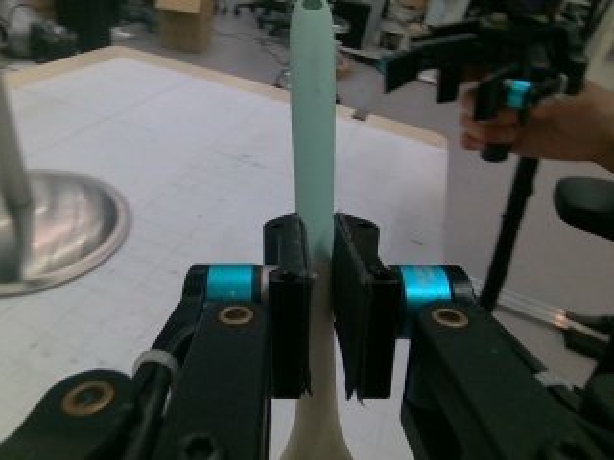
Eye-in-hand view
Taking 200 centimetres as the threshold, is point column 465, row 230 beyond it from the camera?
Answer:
No.
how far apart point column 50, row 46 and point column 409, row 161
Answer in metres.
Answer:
2.296 metres.
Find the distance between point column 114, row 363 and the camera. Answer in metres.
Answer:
0.219 metres.
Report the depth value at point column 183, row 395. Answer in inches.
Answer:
2.0 inches.
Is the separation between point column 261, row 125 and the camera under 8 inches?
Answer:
No.
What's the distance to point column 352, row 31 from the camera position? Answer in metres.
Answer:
3.162 metres.
